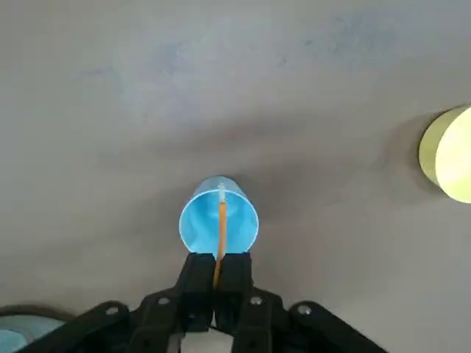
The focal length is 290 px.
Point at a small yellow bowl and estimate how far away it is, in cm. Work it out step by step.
Pixel: (449, 154)
Edge pixels: (444, 112), (444, 193)
Span in pixels = 193 − 112 = 81 px
Real span ≈ 9.5 cm
Distance = focal length × real span ÷ span in pixels = 290 × 9.5 ÷ 81 = 34.0 cm
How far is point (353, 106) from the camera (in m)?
0.334
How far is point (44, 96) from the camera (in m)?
0.304
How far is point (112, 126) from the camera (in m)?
0.319
